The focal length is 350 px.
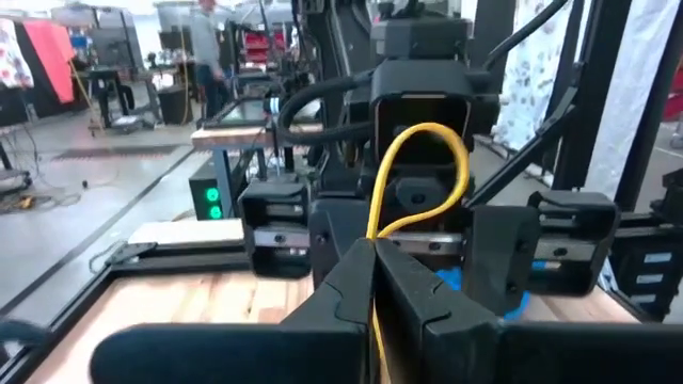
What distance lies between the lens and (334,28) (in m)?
0.370

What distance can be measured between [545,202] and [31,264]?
288.3 cm

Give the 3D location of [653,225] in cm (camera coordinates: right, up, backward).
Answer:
(54.3, -5.4, -60.0)

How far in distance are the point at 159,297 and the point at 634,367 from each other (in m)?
0.570

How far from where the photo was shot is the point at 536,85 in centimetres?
311.8

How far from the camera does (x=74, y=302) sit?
0.470 metres

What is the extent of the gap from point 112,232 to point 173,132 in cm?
298.7

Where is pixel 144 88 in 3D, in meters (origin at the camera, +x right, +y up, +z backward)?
(-3.126, 1.680, -5.384)

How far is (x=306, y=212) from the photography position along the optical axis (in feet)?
0.607

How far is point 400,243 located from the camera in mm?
173

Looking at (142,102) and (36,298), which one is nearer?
(36,298)

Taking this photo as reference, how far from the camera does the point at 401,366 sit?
7.4 centimetres

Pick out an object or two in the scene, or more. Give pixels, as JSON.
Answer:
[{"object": "yellow rubber band", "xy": [422, 176]}]

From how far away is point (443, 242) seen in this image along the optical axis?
0.561ft

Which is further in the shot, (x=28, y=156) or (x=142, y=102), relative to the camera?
(x=142, y=102)

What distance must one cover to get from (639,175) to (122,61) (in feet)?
20.034

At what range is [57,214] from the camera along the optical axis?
2759mm

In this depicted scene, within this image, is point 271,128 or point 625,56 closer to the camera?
point 271,128
